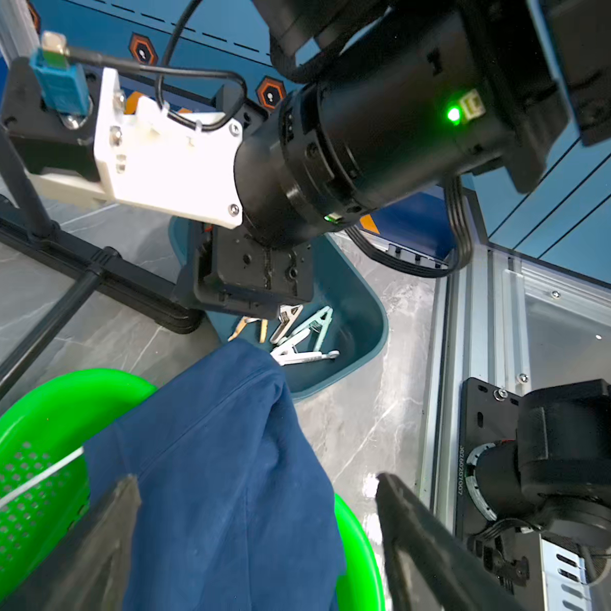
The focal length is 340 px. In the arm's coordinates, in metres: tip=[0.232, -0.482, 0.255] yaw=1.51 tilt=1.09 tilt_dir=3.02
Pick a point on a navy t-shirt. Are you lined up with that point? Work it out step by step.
Navy t-shirt: pixel (220, 476)
Going straight down, the gripper lands at: (233, 530)
Error right in the picture ~ -0.010 m
Error up in the picture ~ 0.027 m
Picture right, in the arm's axes = (cos(yaw), sin(yaw)) = (cos(1.51), sin(1.51)) = (0.061, 0.998)
Picture up, in the arm's axes = (-sin(yaw), cos(yaw)) = (-0.998, 0.061)
Move = error right * picture right + error up * picture up = -0.010 * (0.061, 0.998) + 0.027 * (-0.998, 0.061) = (-0.028, -0.008) m
Goal = tip + move = (0.232, -0.482) + (-0.028, -0.008) = (0.204, -0.490) m
Length of the move = sqrt((-0.028)**2 + (-0.008)**2) = 0.029 m
Lined up (within 0.02 m)? 0.029 >= 0.02, so no
